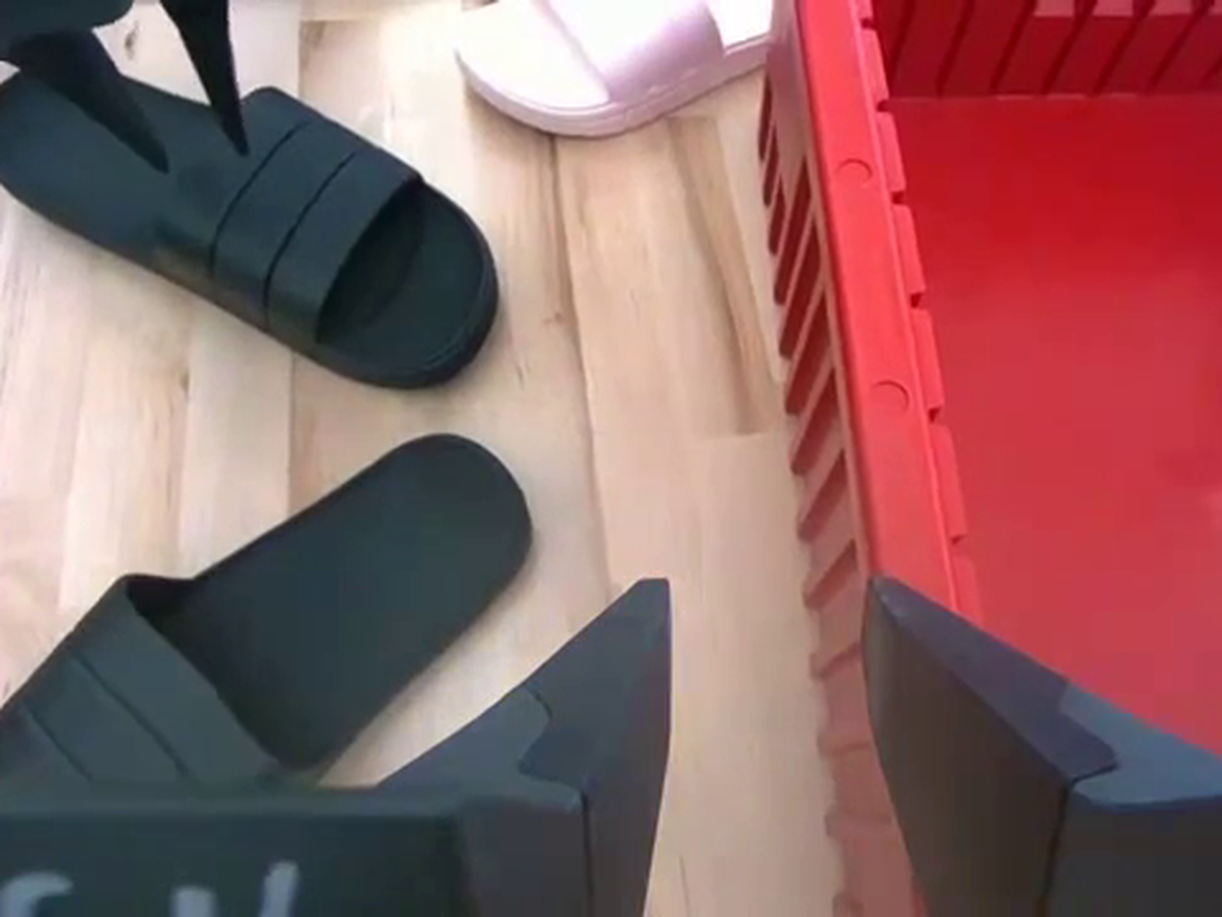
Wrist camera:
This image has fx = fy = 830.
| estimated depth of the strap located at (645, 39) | 43.2cm. |
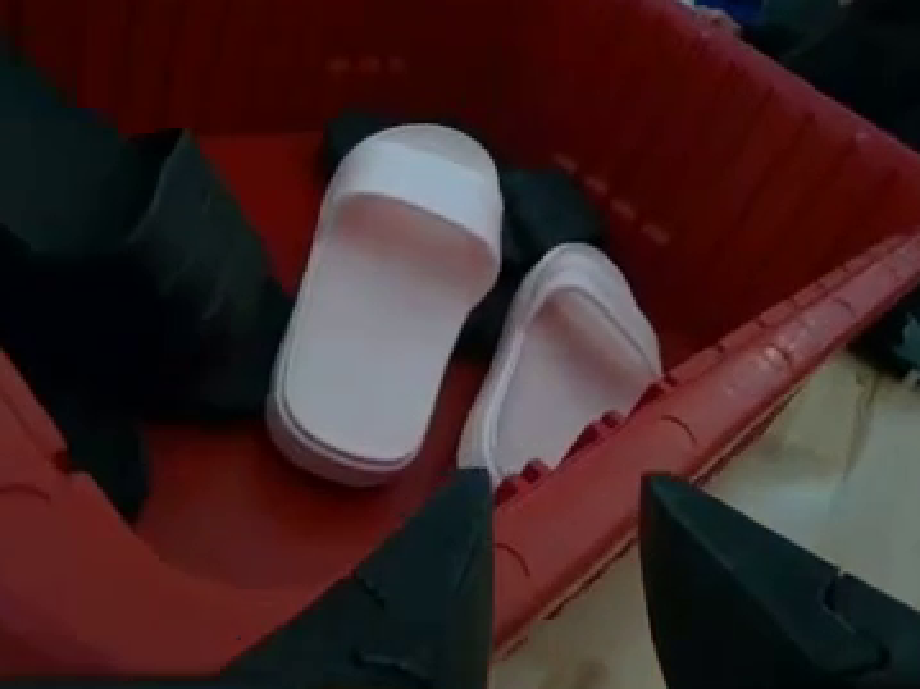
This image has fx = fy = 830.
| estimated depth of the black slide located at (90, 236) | 34.0cm. |
